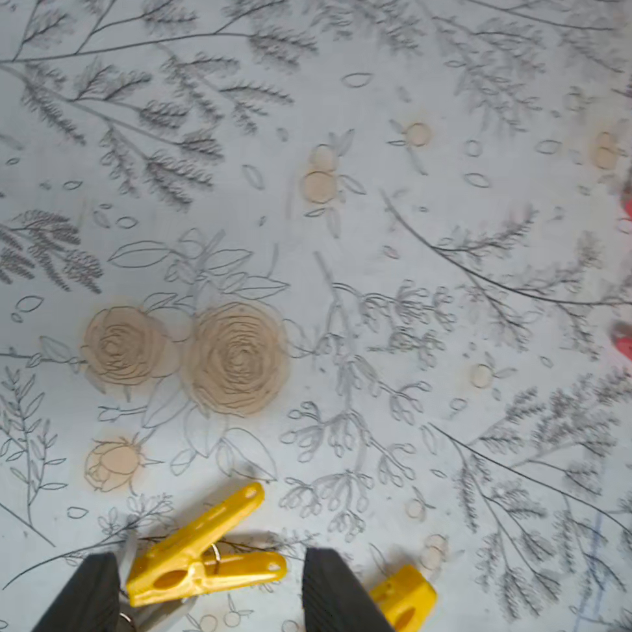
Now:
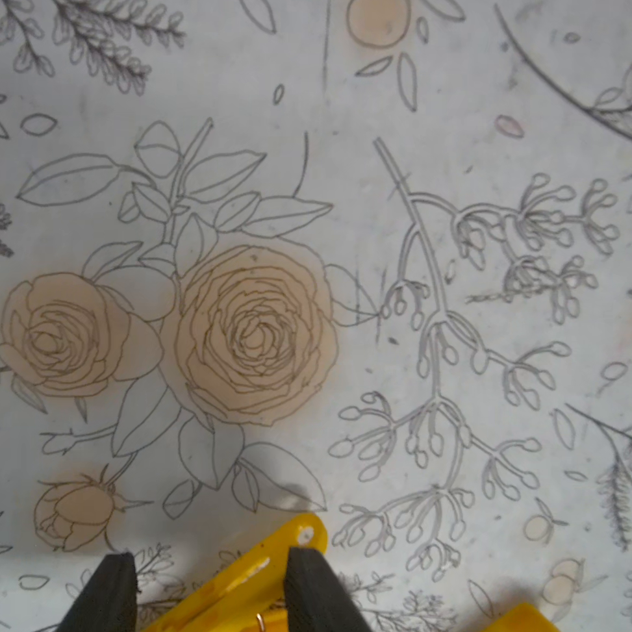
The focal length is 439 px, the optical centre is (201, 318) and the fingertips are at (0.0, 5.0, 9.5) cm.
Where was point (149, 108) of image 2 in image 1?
[189, 221]
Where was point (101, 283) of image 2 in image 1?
[150, 315]
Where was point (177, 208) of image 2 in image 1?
[199, 276]
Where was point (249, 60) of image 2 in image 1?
[247, 202]
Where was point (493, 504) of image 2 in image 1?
[385, 488]
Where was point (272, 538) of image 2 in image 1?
[233, 496]
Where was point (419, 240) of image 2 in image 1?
[338, 310]
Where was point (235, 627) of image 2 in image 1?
[198, 549]
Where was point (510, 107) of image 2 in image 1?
[391, 242]
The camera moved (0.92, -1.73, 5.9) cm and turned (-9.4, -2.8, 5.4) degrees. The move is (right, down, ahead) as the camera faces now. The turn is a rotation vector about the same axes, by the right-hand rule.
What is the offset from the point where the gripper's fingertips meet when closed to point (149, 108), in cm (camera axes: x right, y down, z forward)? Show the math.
In image 1: (189, 221)
Lens distortion: small
Corrected for the turn = (189, 221) rotated by (9.4, 2.8, -5.4) degrees = (197, 143)
Parallax in x = 197 − 149 = 48 px
Pixels from centre = 197 − 201 = -4 px
Depth = (focal length × move right − pixels from centre × move ahead) ÷ parallax = (439 × 0.92 − (-4) × 5.9) ÷ 48 = (403.88 − (-23.6)) ÷ 48 = 427.48 ÷ 48 = 8.9 cm
Right of the camera ≈ -1.1 cm
Down from the camera ≈ -4.0 cm
Offset = (right, down, depth) − fingertips = (-1.1, -4.0, 8.9) − (0.0, 5.0, 9.5) = (-1.1, -9.0, -0.6) cm
Would closing now pinch that exact spot? no
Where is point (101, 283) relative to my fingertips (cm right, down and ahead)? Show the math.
In image 1: (150, 315)
Lens distortion: small
Corrected for the turn = (150, 315) rotated by (9.4, 2.8, -5.4) degrees = (168, 246)
Parallax in x = 168 − 101 = 67 px
Pixels from centre = 168 − 201 = -33 px
Depth = (focal length × move right − pixels from centre × move ahead) ÷ parallax = (439 × 0.92 − (-33) × 5.9) ÷ 67 = (403.88 − (-194.7)) ÷ 67 = 598.58 ÷ 67 = 8.9 cm
Right of the camera = (x − centre x) × depth ÷ focal length = (101 − 201) × 8.9 ÷ 439 = -2.0 cm
Down from the camera = (y − centre y) × depth ÷ focal length = (283 − 318) × 8.9 ÷ 439 = -0.7 cm
Offset = (right, down, depth) − fingertips = (-2.0, -0.7, 8.9) − (0.0, 5.0, 9.5) = (-2.0, -5.7, -0.6) cm
Would closing now pinch that exact spot? no
